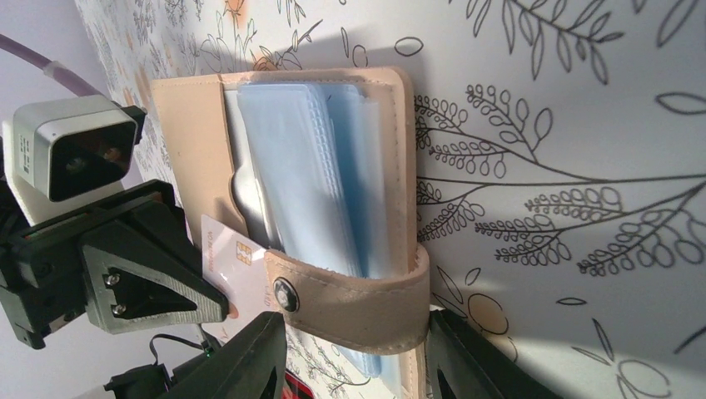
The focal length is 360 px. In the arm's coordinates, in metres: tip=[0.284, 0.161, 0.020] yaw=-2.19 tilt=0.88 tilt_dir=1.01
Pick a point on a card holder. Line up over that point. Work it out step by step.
Card holder: at (366, 313)
Going straight down, the gripper lands at: (361, 329)
Error right in the image ≈ 0.007 m
Error up in the image ≈ 0.013 m
Image right, in the arm's axes = (cos(yaw), sin(yaw)) = (cos(-2.19), sin(-2.19)) = (-0.580, -0.814)
Image up, in the arm's axes = (-sin(yaw), cos(yaw)) = (0.814, -0.580)
Move = error right × image right + error up × image up = 0.007 × (-0.580, -0.814) + 0.013 × (0.814, -0.580) = (0.007, -0.013) m
Goal = tip + move = (0.284, 0.161) + (0.007, -0.013) = (0.291, 0.148) m
Length of the move = √(0.007² + (-0.013)²) = 0.015 m
Lined up before the move (within 0.02 m)? 0.015 < 0.02, so yes
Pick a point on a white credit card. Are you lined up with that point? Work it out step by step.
White credit card: at (234, 257)
Going straight down, the gripper lands at: (361, 329)
Error right in the image ≈ -0.086 m
Error up in the image ≈ -0.022 m (measured in the arm's xy plane; from this camera angle, the point appears above the landing spot)
Image right, in the arm's axes = (cos(yaw), sin(yaw)) = (cos(-2.19), sin(-2.19)) = (-0.580, -0.814)
Image up, in the arm's axes = (-sin(yaw), cos(yaw)) = (0.814, -0.580)
Move = error right × image right + error up × image up = -0.086 × (-0.580, -0.814) + (-0.022) × (0.814, -0.580) = (0.032, 0.083) m
Goal = tip + move = (0.284, 0.161) + (0.032, 0.083) = (0.316, 0.244) m
Length of the move = √(0.032² + 0.083²) = 0.089 m
Lined up (within 0.02 m)? 0.089 ≥ 0.02, so no
